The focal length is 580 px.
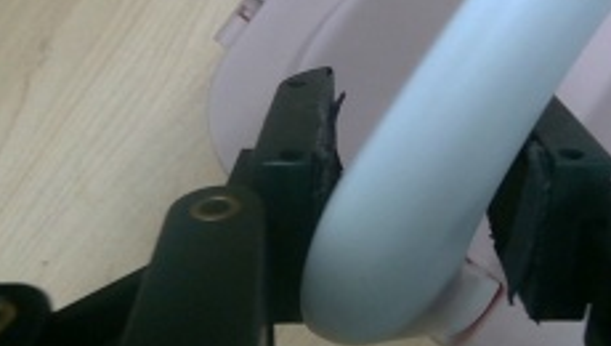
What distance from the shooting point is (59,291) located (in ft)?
0.987

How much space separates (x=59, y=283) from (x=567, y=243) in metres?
0.272

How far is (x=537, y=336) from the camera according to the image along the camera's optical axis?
145 millimetres

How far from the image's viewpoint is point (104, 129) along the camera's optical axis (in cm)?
29.9

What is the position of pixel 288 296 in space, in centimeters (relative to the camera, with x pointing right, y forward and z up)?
(-0.2, 9.2, -1.9)

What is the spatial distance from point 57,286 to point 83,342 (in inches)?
9.89

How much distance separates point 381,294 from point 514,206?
0.086 ft

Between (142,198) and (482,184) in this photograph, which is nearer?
(482,184)

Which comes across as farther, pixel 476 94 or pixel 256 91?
pixel 256 91

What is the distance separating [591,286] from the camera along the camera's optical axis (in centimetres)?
8.3

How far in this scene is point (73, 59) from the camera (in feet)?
0.993

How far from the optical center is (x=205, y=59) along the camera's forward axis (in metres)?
0.291

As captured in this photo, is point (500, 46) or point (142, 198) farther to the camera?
point (142, 198)

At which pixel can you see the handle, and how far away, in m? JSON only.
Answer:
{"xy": [498, 11], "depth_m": 0.079}

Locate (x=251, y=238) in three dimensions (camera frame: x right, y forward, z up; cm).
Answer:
(-0.7, 7.5, -0.8)

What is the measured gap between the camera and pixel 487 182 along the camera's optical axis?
0.088 meters

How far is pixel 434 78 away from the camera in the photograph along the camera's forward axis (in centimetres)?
8.3

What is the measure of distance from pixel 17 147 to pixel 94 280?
0.256ft
